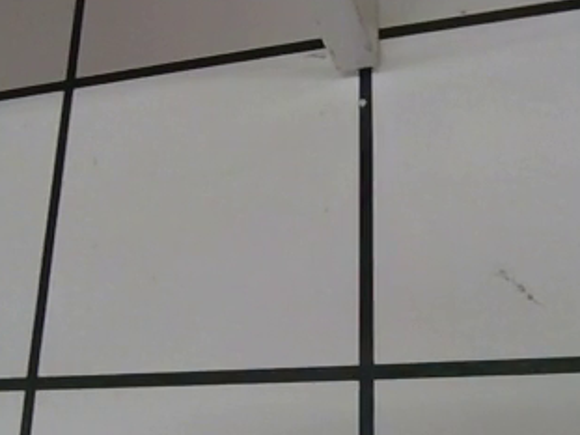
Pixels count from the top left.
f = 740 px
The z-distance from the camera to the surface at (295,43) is 23 cm.
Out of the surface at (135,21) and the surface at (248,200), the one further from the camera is the surface at (135,21).
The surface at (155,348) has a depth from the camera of 21 cm.
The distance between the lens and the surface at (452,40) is 21 cm.
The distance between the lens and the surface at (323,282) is 20 cm.
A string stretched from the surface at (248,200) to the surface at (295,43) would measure 5 cm.
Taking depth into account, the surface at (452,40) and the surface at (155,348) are 12 cm apart.
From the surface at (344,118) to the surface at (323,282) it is 5 cm.
